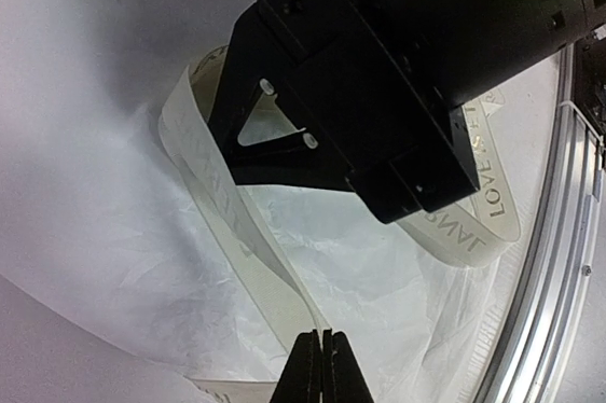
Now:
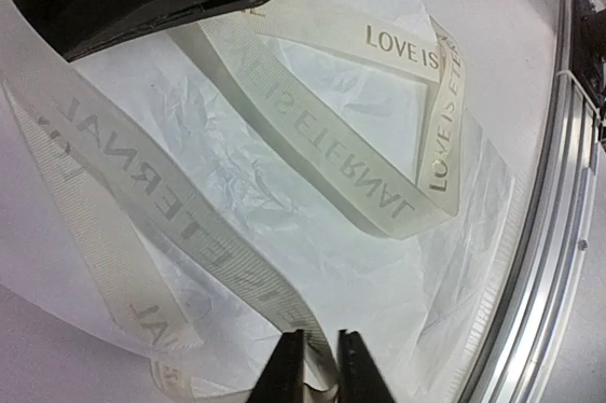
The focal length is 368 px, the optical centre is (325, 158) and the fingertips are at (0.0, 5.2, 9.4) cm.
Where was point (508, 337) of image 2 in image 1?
[511, 361]
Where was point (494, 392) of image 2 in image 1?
out of view
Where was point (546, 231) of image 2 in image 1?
[548, 258]
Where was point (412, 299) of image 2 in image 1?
[416, 322]
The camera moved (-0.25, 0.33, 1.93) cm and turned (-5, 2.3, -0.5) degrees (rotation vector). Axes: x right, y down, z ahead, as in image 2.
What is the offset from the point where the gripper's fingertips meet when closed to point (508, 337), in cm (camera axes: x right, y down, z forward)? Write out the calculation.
In image 1: (511, 361)
Lens distortion: too large to triangulate
Estimated depth ≈ 22.7 cm
Right of the camera ≈ 13.6 cm
Down from the camera ≈ 13.3 cm
From the fingertips = (right, down, depth) − fingertips = (13.6, 13.3, 22.7) − (0.0, 5.2, 9.4) = (13.6, 8.1, 13.3) cm
If I closed now, would that point be between the fingertips? no
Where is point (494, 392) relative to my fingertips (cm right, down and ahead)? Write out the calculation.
In image 1: out of view, so can't triangulate
Estimated depth ≈ 21.3 cm
Right of the camera ≈ 12.5 cm
Down from the camera ≈ 17.3 cm
From the fingertips = (right, down, depth) − fingertips = (12.5, 17.3, 21.3) − (0.0, 5.2, 9.4) = (12.5, 12.1, 11.9) cm
If I closed now, would that point be between the fingertips? no
